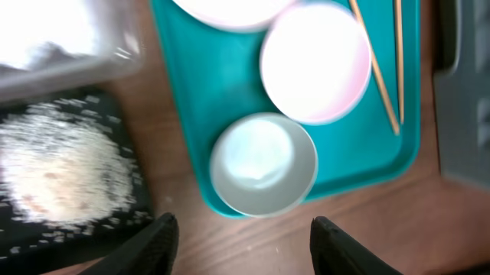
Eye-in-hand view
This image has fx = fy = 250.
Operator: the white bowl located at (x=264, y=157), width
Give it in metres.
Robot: 0.124 m
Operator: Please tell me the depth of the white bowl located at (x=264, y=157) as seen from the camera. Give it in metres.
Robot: 0.310 m
